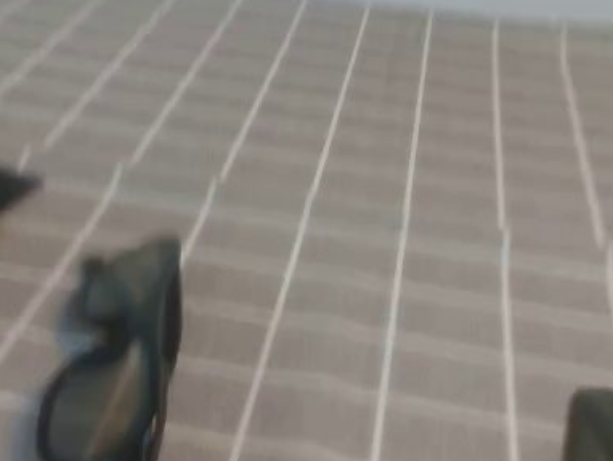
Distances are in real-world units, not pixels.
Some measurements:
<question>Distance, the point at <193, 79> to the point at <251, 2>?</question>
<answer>16.0 cm</answer>
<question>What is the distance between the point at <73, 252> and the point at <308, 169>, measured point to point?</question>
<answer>15.1 cm</answer>
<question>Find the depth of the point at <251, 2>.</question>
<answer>74.7 cm</answer>
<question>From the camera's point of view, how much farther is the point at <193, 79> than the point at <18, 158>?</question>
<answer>11.4 cm</answer>
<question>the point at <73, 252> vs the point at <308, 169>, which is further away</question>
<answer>the point at <308, 169></answer>
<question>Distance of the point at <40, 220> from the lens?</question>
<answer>44.7 cm</answer>
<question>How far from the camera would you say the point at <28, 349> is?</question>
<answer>36.7 cm</answer>
